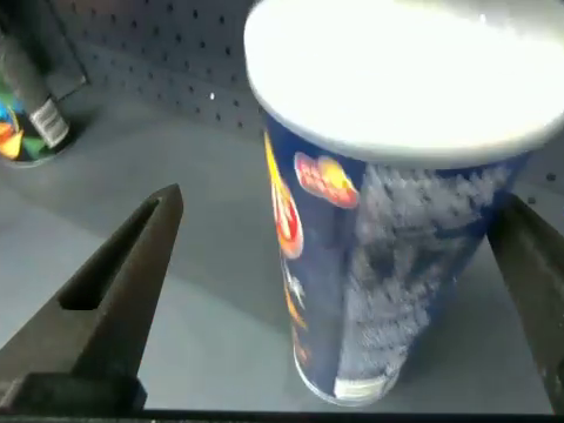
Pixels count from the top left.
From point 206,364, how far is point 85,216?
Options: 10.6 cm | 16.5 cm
16.5 cm
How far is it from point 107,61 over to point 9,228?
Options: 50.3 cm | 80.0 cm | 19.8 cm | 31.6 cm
19.8 cm
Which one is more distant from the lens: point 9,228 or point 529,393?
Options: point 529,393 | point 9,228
point 9,228
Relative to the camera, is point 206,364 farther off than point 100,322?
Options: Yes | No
Yes
